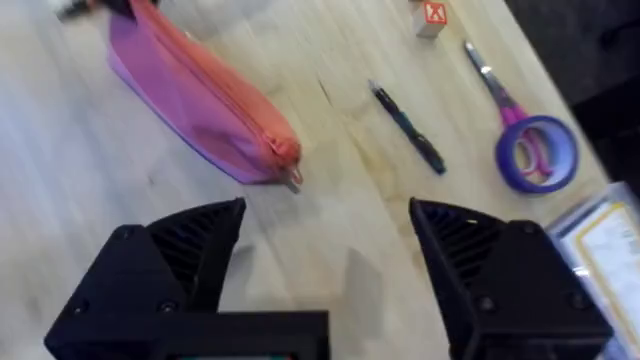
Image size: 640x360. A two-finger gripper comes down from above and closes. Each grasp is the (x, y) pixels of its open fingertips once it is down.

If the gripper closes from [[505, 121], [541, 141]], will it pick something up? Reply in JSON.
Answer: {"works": false, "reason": "finger_hits_object"}

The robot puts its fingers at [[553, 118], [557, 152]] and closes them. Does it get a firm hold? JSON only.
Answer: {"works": false, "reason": "finger_hits_object"}

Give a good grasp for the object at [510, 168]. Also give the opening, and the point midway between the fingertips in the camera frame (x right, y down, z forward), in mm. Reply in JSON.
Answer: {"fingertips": [[484, 166], [517, 155]], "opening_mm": 54, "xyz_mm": [224, -17, 464]}

